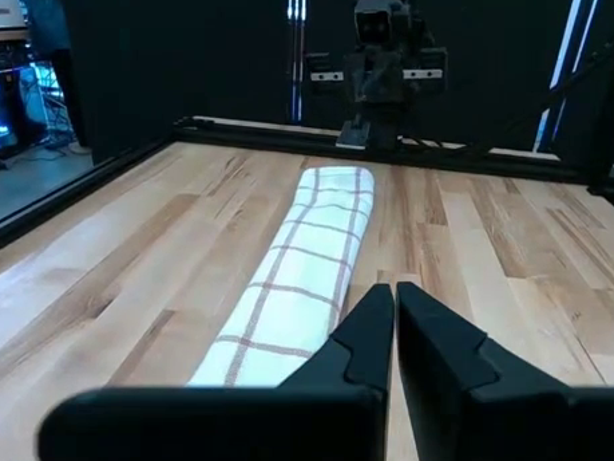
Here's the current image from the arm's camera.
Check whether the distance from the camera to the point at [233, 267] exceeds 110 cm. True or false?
false
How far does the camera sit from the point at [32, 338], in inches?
approximately 13.6 in
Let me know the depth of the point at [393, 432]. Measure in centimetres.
approximately 27.1 cm
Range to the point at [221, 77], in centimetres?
approximately 120.8 cm
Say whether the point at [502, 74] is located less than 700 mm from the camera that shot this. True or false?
false
